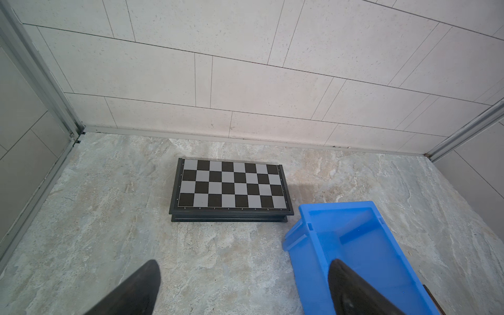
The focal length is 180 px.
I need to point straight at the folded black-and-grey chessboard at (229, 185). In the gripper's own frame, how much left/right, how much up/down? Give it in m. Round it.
0.04m to the left; 0.12m down

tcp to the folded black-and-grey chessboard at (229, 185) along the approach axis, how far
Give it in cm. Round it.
25cm

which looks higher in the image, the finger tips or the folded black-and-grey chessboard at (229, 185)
the folded black-and-grey chessboard at (229, 185)

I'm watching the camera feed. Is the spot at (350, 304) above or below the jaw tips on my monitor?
below

